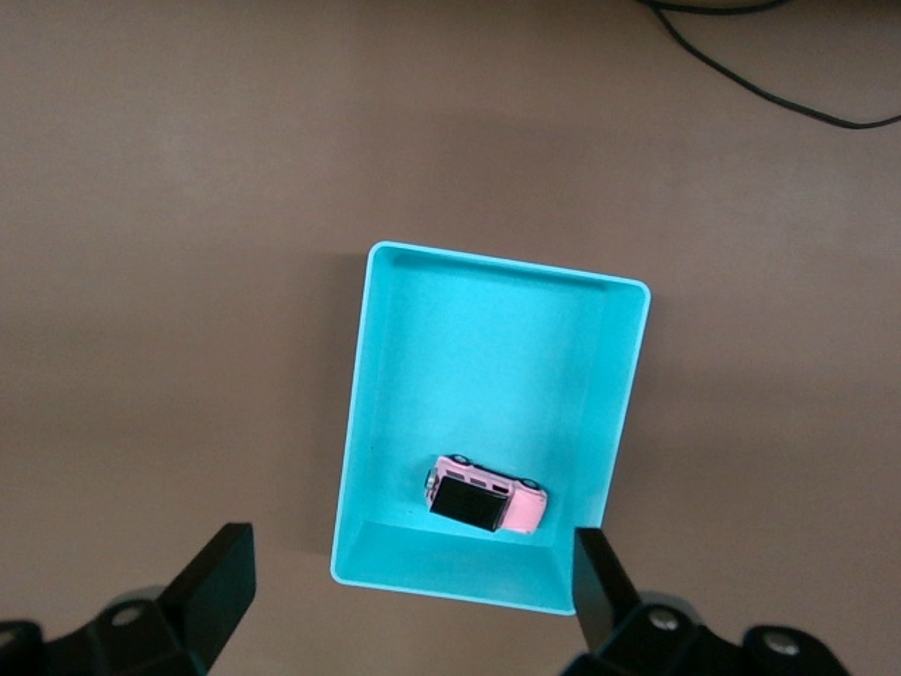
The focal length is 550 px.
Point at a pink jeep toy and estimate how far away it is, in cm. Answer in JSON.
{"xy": [476, 496], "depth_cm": 53.9}
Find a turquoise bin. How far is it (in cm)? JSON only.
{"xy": [496, 359], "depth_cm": 56.3}
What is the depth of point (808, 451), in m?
0.577
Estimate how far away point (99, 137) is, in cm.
53.2
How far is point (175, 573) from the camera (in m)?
0.614
